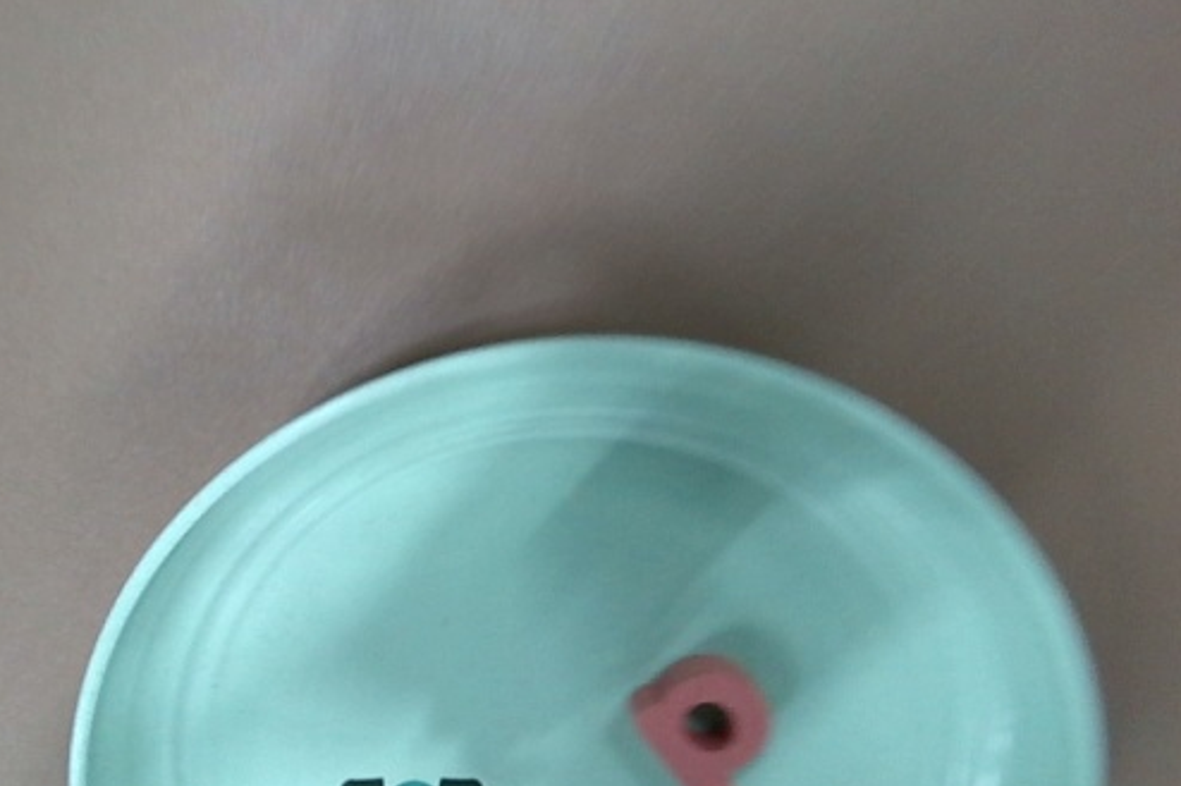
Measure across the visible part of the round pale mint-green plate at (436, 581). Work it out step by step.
Actual span: about 18.1 cm
Edges: (124, 588), (1101, 742)
Span in the image = sqrt((1101 - 124)^2 + (742 - 588)^2) = 989 px
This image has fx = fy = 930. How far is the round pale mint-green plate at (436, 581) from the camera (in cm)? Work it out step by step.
Distance from the camera = focal length * actual span / span in the image = 930 * 18.1 / 989 = 17.0 cm
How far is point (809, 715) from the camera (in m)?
0.190
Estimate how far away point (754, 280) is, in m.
0.172
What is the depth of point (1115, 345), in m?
0.174
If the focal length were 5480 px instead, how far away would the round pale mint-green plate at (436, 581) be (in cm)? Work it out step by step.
Distance from the camera = focal length * actual span / span in the image = 5480 * 18.1 / 989 = 100.3 cm
